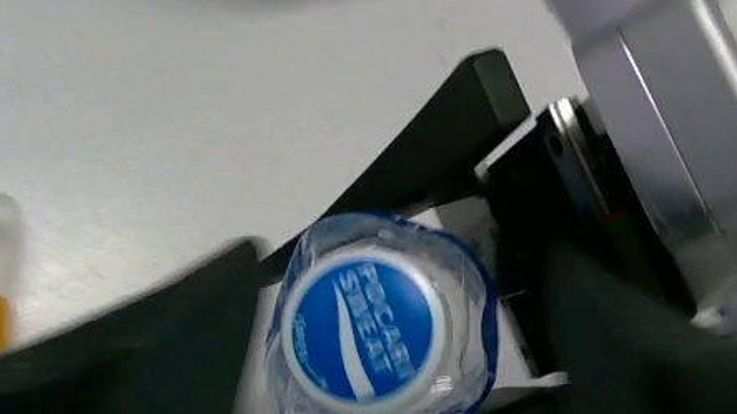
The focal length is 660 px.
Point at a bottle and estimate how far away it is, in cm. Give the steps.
Location: (380, 364)
Edge pixels: (270, 326), (495, 351)
Size in pixels = sqrt((495 - 270)**2 + (351 - 326)**2) = 226 px
Actual size ~ 5.5 cm
Distance from the camera = focal length * actual size / size in pixels = 660 * 5.5 / 226 = 16.1 cm
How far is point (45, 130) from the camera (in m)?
0.413
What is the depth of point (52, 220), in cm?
39.8
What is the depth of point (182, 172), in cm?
45.2
